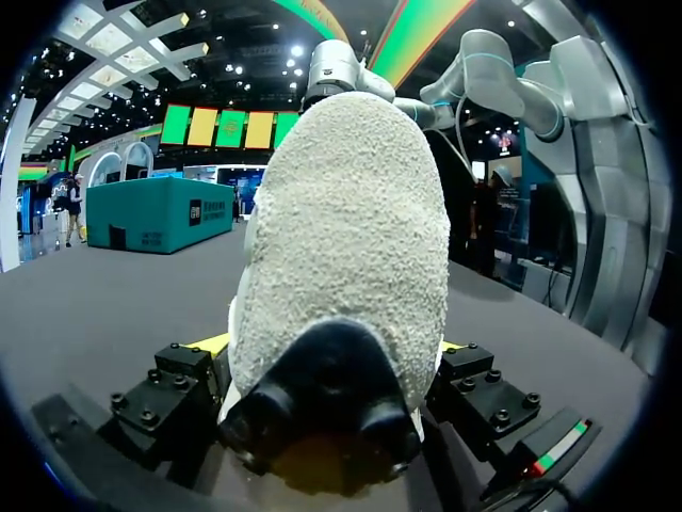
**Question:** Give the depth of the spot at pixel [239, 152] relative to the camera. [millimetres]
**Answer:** 4945mm

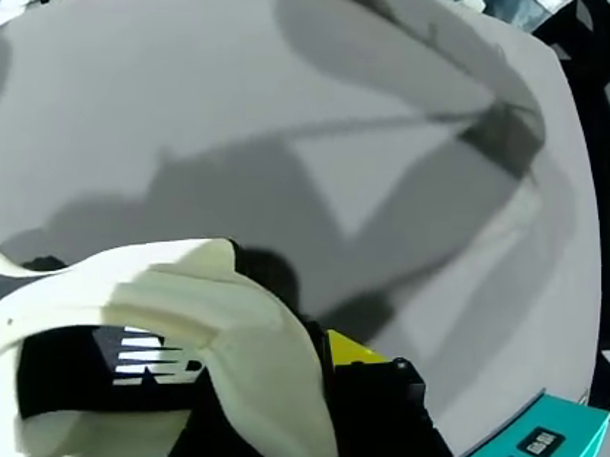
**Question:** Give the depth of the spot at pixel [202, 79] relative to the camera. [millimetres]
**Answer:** 224mm

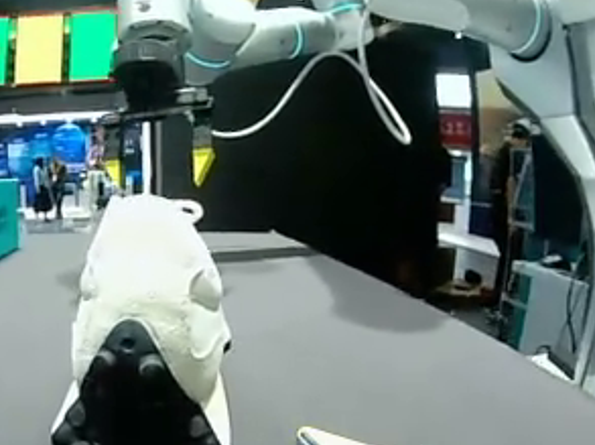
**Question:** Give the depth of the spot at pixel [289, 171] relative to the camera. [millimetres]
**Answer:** 2434mm

